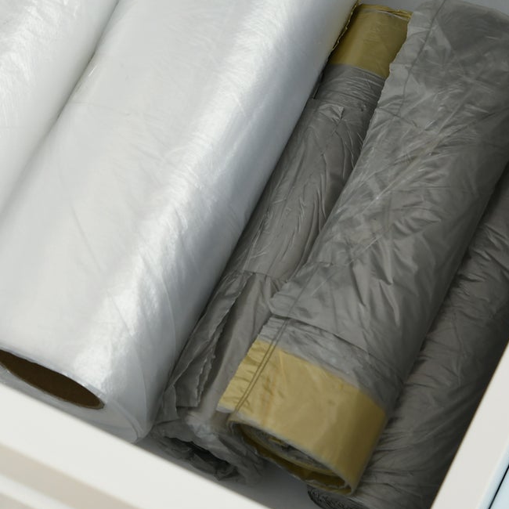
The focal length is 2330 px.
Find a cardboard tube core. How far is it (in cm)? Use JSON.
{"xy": [48, 380], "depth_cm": 83.5}
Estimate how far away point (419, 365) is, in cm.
81.2
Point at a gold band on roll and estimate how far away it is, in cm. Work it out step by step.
Pixel: (303, 416)
Edges: (236, 370), (366, 460)
Size in the image = sqrt((366 - 236)^2 + (460 - 370)^2) = 158 px
True size ≈ 5.4 cm
Distance from the camera = focal length * true size / size in the image = 2330 * 5.4 / 158 = 79.6 cm
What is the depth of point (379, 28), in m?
0.868
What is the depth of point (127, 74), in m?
0.834
